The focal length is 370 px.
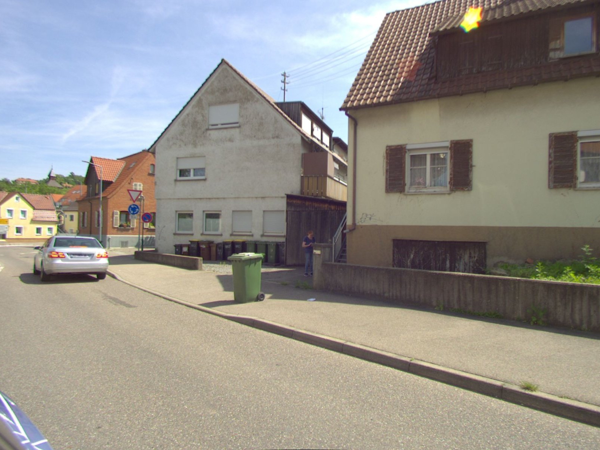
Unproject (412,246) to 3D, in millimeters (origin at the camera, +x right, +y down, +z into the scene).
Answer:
(3162, 600, 10433)

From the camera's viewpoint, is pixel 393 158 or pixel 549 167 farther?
pixel 393 158

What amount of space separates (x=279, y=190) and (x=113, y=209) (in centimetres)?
2280

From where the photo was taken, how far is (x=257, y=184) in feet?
65.2

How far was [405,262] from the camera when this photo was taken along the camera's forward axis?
10521 millimetres

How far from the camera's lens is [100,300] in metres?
9.57

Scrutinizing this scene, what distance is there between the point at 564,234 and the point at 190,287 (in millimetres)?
10350

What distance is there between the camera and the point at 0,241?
55987 millimetres

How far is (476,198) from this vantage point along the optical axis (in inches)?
383

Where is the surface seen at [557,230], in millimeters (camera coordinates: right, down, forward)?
(6208, 127, 8910)

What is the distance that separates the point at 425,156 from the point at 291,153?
9.71 metres

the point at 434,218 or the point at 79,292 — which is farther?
the point at 79,292

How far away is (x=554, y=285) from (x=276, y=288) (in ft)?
24.0

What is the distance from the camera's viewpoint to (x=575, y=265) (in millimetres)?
8246

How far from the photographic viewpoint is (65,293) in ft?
35.3

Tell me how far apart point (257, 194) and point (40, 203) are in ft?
193

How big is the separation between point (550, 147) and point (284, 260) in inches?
474

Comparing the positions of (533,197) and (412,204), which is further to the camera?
(412,204)

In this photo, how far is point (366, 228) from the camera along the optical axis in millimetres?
11084

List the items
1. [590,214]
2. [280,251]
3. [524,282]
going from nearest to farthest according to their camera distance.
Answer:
1. [524,282]
2. [590,214]
3. [280,251]

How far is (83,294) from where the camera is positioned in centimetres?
1032

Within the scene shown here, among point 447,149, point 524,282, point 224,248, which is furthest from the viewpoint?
point 224,248

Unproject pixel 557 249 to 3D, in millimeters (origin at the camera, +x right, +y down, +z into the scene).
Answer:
(6192, 561, 8884)
